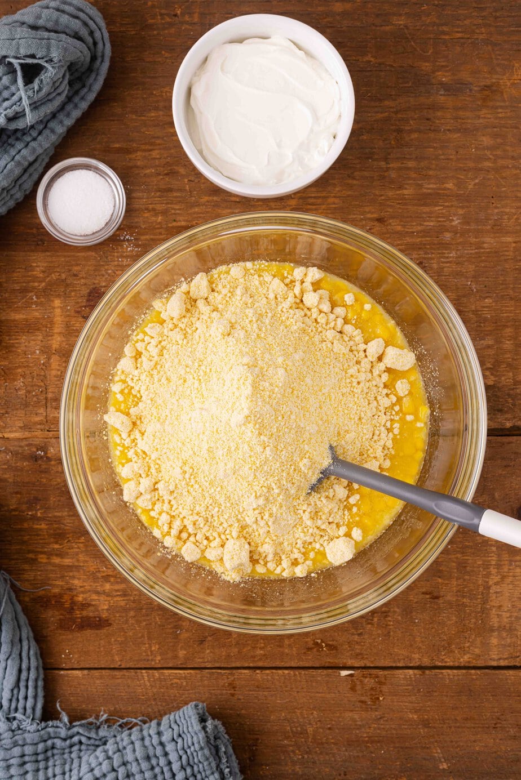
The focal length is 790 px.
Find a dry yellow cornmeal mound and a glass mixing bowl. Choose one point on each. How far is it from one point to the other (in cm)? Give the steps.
Dry yellow cornmeal mound: at (255, 419), depth ≈ 43.6 cm
Glass mixing bowl: at (410, 524), depth ≈ 49.5 cm
Gap across the image ≈ 11.9 cm
Depth gap = 49.5 − 43.6 = 5.9 cm
Straight-line distance = √(gap across the image² + depth gap²) = √(11.9² + 5.9²) = 13.3 cm
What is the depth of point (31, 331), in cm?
51.6
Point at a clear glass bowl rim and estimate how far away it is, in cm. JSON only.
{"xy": [331, 233], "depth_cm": 49.0}
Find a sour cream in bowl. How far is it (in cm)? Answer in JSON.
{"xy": [263, 105], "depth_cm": 48.2}
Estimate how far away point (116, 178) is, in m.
0.51
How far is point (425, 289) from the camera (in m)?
0.49
